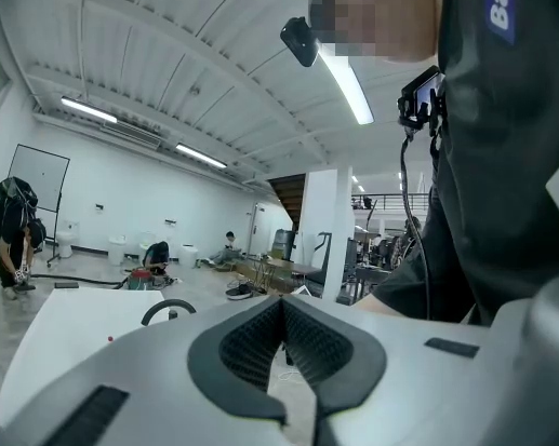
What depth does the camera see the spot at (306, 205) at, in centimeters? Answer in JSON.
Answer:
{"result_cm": 361.1}
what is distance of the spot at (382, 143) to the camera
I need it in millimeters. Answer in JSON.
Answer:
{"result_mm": 2368}
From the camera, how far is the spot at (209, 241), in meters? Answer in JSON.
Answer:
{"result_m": 4.873}
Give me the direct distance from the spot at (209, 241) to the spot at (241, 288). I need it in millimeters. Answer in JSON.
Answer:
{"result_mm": 2632}
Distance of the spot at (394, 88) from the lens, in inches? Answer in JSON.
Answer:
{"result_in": 50.9}
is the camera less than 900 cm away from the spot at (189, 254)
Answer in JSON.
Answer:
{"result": true}
